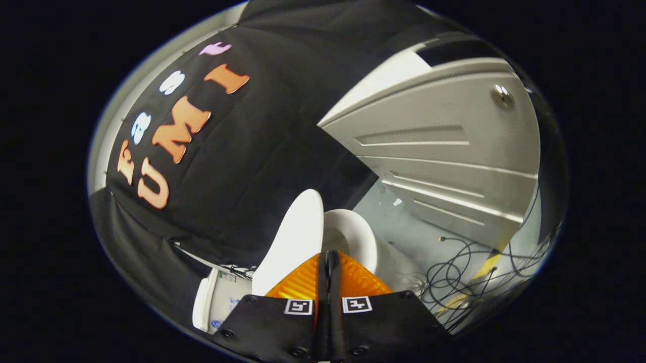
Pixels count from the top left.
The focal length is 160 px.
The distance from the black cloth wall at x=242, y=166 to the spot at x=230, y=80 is 0.64 m.
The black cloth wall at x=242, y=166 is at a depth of 0.84 m.
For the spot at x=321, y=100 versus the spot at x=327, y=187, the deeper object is the spot at x=327, y=187.
